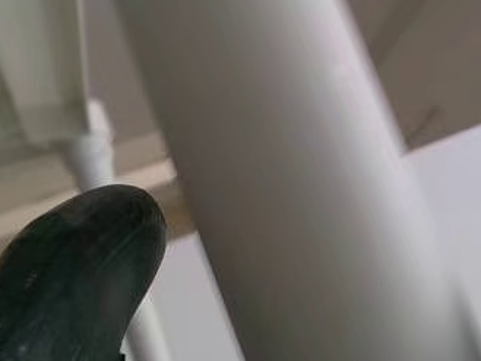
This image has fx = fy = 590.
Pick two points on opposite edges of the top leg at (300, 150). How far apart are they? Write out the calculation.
Real span ~ 3.0 cm
Edges: (187, 197), (389, 115)
Apparent span = sqrt((389 - 187)**2 + (197 - 115)**2) = 218 px
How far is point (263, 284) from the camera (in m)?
0.07
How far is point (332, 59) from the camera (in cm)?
7.7
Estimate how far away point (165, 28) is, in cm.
7.8
